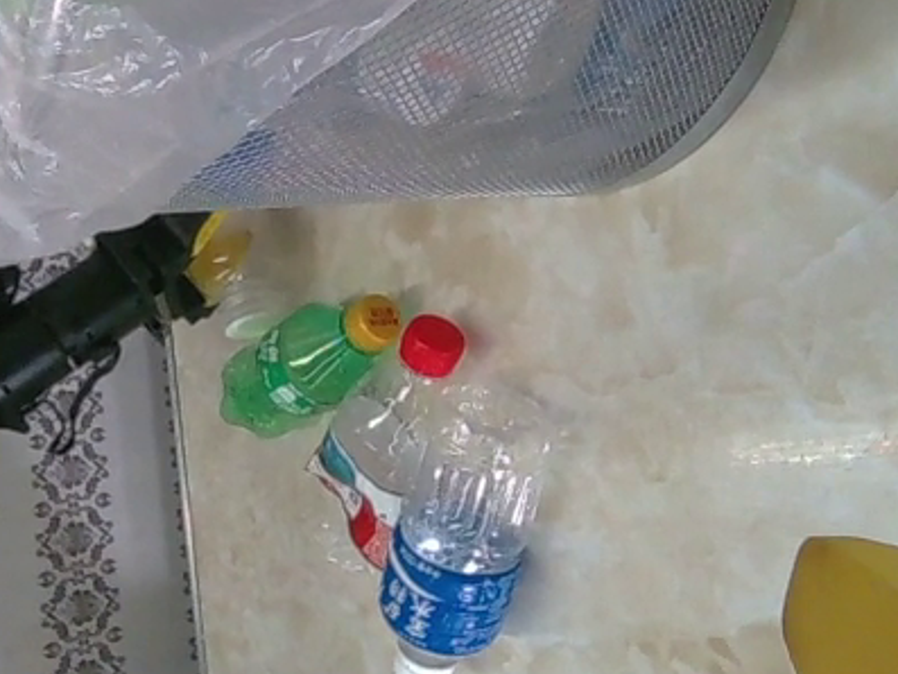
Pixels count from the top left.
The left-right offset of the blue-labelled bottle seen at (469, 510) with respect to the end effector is 57 mm right.
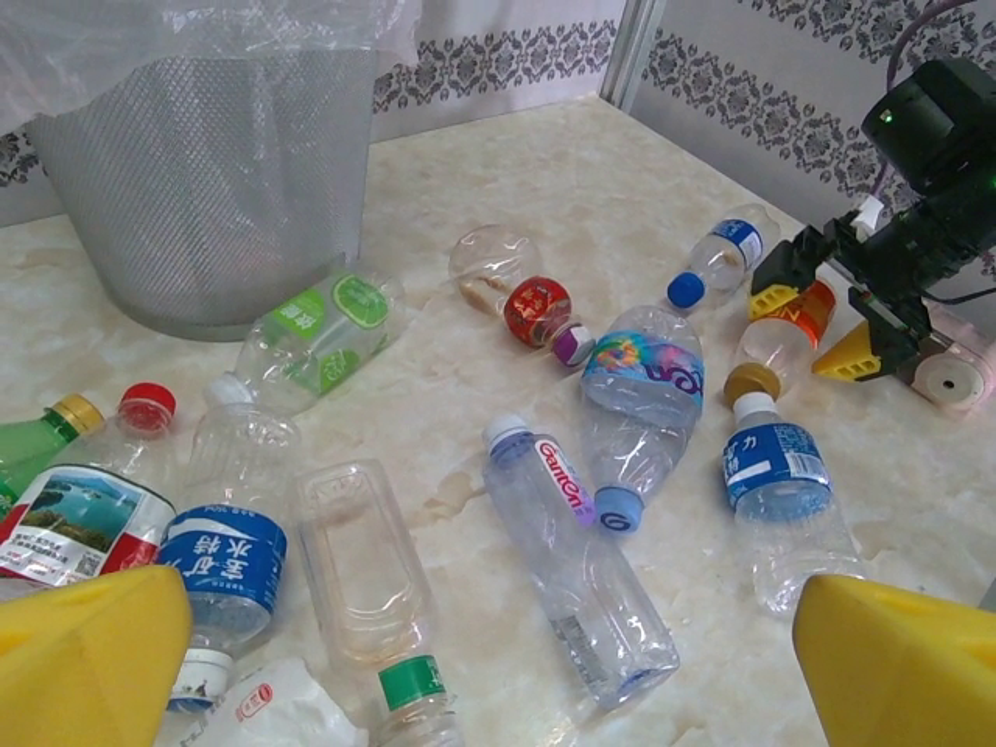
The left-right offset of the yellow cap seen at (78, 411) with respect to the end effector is 247 mm left.
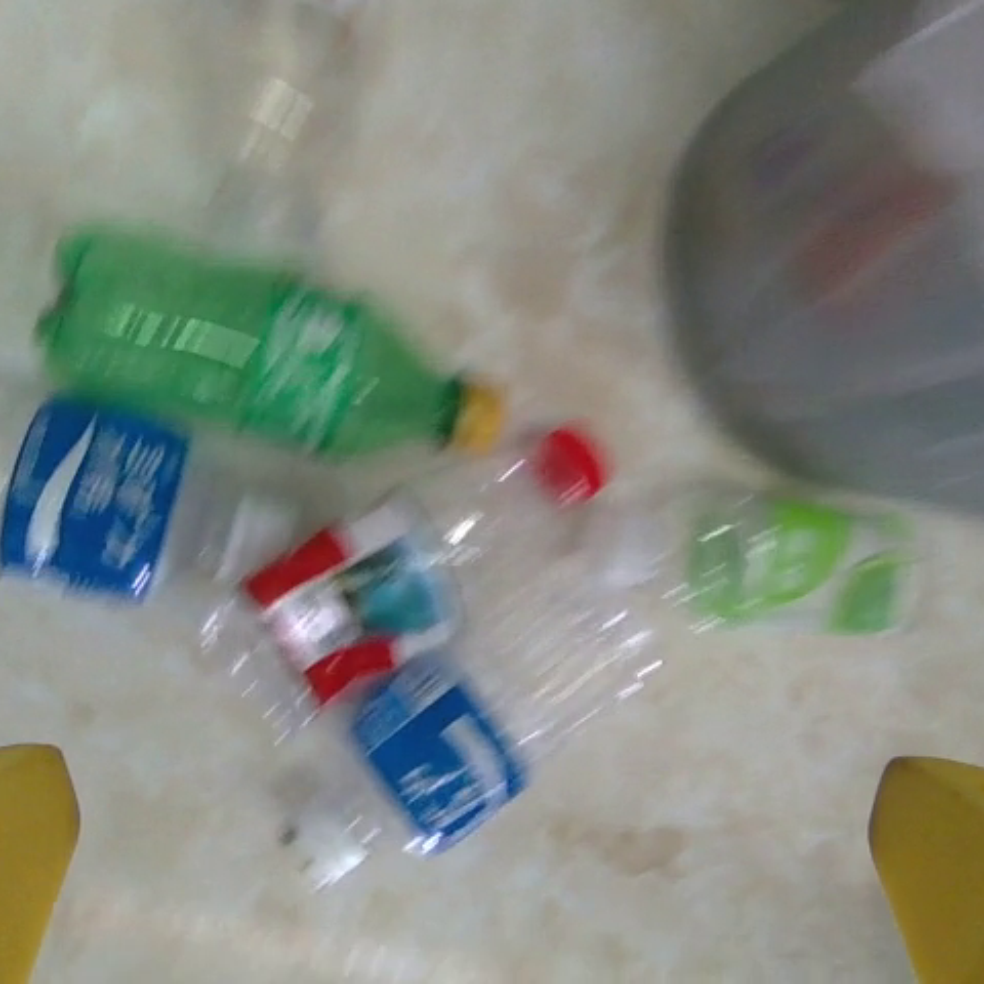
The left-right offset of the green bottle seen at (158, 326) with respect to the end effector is 99 mm left.
